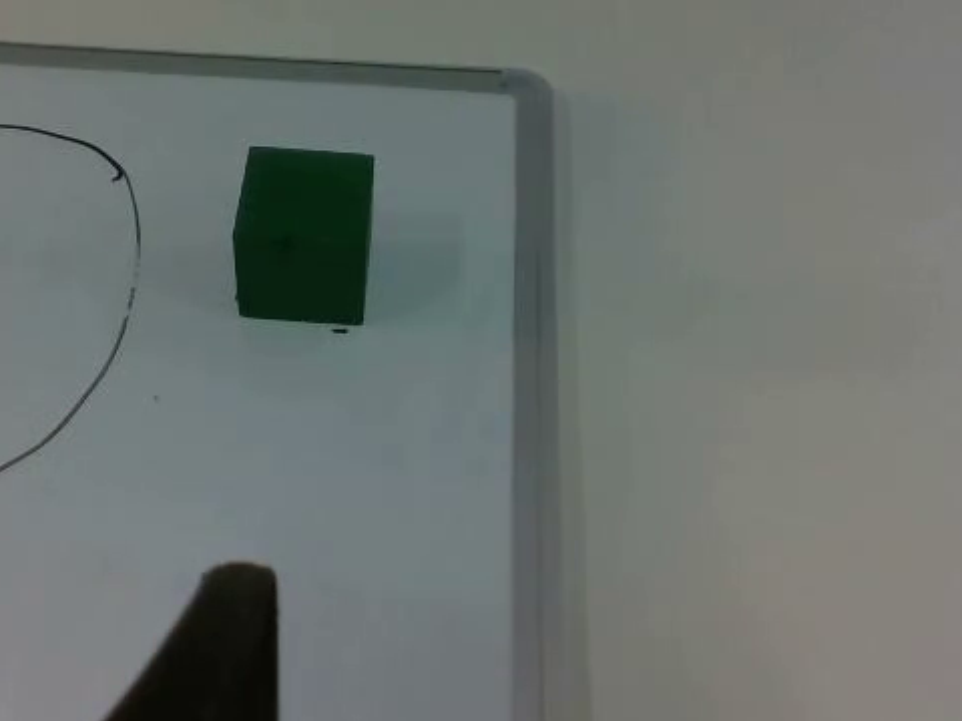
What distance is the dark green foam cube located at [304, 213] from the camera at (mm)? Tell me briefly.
Approximately 458 mm.
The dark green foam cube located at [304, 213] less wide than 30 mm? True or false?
false
